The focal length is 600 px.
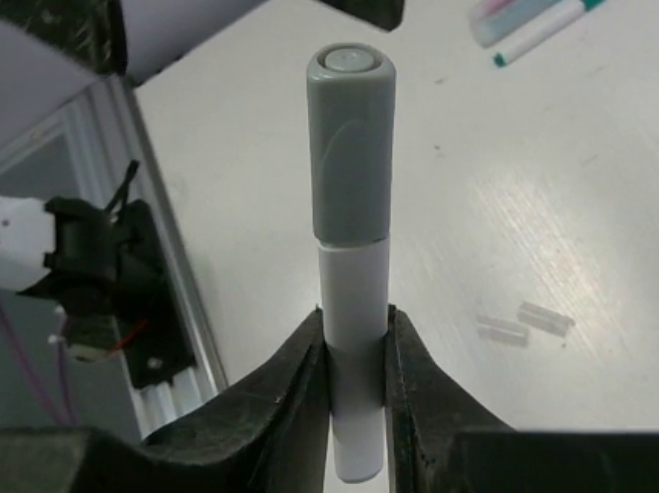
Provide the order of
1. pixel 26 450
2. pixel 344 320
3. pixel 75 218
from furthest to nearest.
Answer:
pixel 75 218 > pixel 344 320 > pixel 26 450

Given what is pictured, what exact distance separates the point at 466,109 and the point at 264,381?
50.5 centimetres

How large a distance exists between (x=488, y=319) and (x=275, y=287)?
20.6 centimetres

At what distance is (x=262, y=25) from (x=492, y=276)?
400mm

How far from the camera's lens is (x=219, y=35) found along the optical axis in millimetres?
717

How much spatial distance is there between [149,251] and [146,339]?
3.59 inches

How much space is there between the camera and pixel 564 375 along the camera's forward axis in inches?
17.93

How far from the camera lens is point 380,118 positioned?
8.5 centimetres

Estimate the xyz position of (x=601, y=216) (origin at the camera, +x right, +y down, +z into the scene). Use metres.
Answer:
(0.225, -0.025, 0.481)

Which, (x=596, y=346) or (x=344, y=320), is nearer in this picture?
(x=344, y=320)

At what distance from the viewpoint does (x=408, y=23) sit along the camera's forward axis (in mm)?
615

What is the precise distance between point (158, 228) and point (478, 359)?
0.36m

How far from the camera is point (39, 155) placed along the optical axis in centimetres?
76.9

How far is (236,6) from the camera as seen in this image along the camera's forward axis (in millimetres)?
740

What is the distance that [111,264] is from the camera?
1.764ft

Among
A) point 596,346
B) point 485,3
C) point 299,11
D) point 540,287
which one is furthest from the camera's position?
point 299,11

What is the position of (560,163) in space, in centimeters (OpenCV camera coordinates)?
(20.0, -7.2, 50.8)

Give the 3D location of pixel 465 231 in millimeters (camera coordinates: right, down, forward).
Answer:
(120, -13, 524)

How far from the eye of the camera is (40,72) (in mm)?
728

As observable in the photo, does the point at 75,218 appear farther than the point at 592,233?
Yes

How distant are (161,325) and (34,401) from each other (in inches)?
6.84

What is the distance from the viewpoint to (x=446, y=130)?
1.840 feet

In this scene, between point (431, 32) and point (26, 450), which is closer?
point (26, 450)
